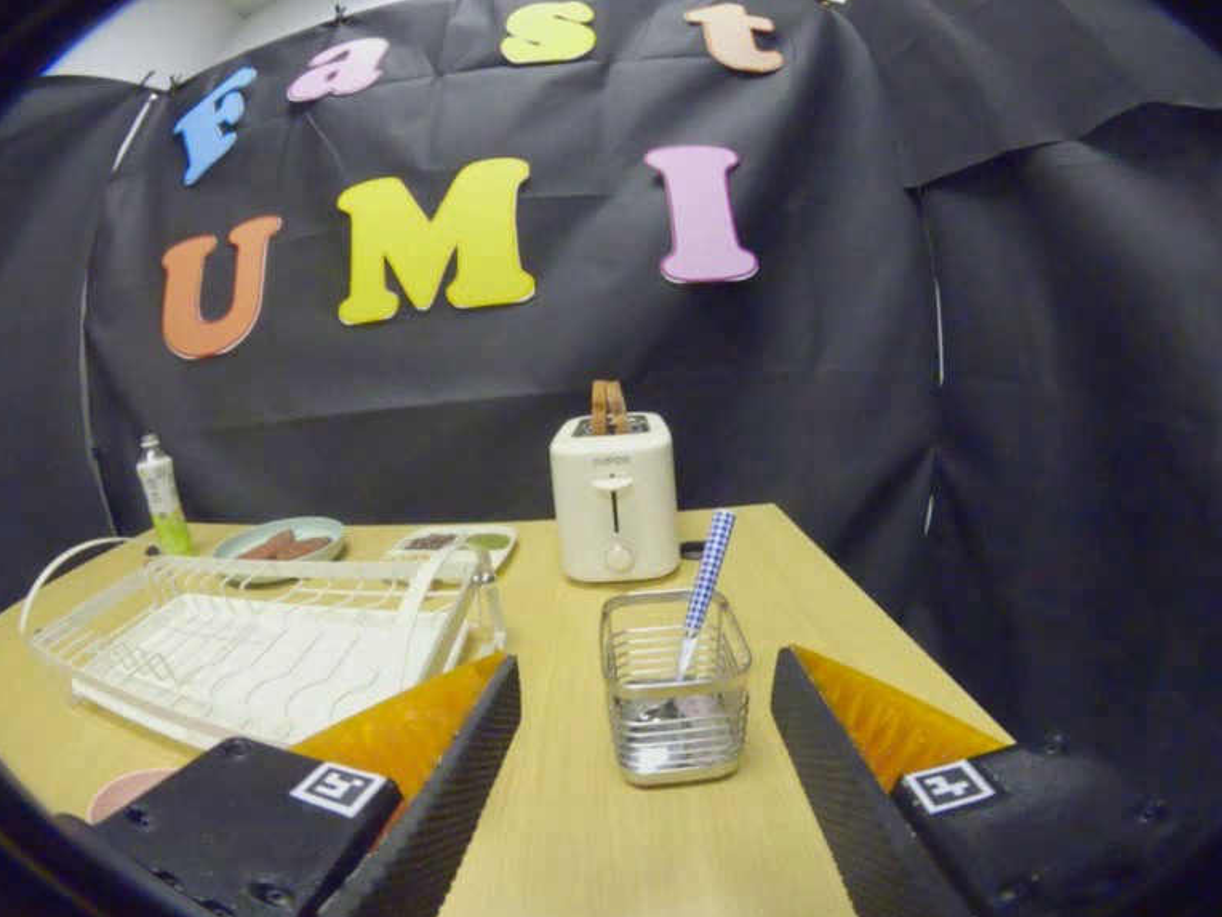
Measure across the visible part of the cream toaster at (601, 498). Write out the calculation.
Physical span ≈ 11.9 cm
Opposite edges: (554, 502), (676, 493)
Span in pixels = sqrt((676 - 554)^2 + (502 - 493)^2) = 122 px
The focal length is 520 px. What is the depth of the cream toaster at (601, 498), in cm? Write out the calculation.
Depth = focal length * physical span / span in pixels = 520 * 11.9 / 122 = 50.7 cm
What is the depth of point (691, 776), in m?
0.22
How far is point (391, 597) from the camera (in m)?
0.46
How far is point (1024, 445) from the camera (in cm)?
62.0
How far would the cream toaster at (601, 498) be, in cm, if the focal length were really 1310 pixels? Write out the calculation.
Depth = focal length * physical span / span in pixels = 1310 * 11.9 / 122 = 127.8 cm
